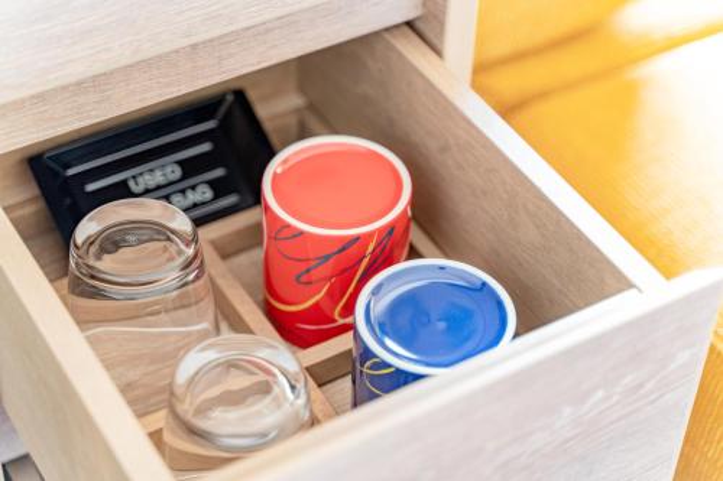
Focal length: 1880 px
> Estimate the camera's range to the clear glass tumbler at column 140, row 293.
It's 93.3 cm away.
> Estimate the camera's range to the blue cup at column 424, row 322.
It's 92.5 cm away.
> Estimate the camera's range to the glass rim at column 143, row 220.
It's 95.6 cm away.
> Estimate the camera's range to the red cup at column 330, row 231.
It's 95.9 cm away.
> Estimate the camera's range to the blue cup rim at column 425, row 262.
It's 94.7 cm away.
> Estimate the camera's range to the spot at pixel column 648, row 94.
It's 107.5 cm away.
